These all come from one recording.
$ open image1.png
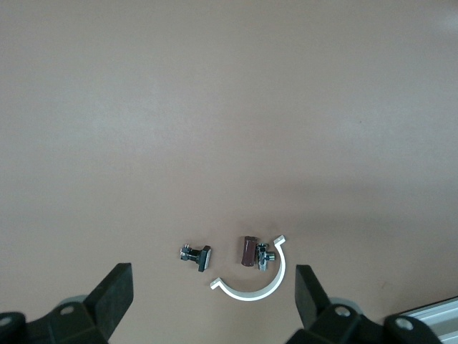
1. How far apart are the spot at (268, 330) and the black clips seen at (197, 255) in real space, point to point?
Roughly 25.1 cm
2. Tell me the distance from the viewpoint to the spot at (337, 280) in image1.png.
Roughly 64.1 cm
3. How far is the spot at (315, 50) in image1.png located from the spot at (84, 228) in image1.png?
Roughly 64.4 cm
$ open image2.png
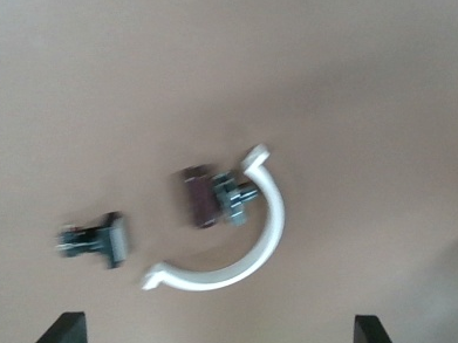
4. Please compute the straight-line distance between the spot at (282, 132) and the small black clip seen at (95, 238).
Roughly 22.3 cm
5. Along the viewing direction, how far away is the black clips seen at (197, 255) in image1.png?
Roughly 61.2 cm
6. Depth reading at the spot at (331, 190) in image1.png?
Roughly 62.2 cm
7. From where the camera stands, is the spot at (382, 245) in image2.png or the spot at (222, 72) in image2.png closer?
The spot at (222, 72) in image2.png
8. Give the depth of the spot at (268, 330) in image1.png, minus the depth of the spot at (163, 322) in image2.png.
10.2 cm
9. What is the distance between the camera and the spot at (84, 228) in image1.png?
Roughly 62.2 cm
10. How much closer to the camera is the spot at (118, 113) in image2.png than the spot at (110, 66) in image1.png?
14.4 cm
